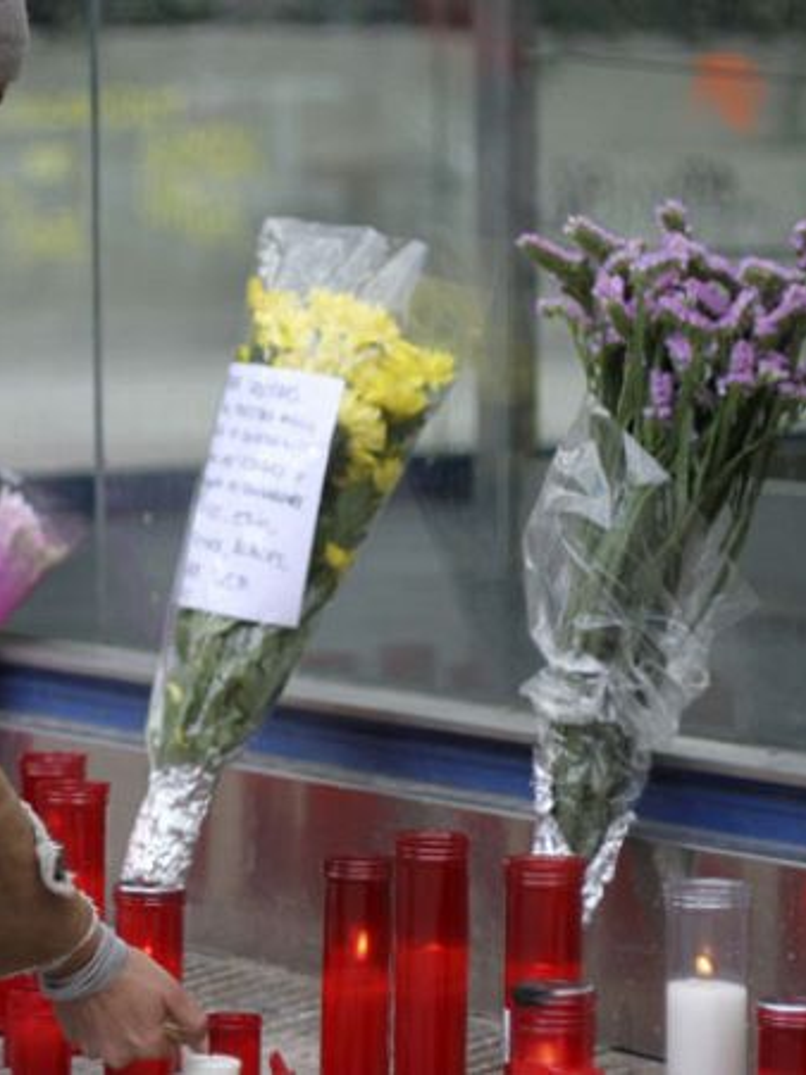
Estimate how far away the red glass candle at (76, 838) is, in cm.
646.0
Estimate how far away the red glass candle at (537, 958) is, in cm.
585.0
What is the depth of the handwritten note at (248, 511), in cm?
691.1
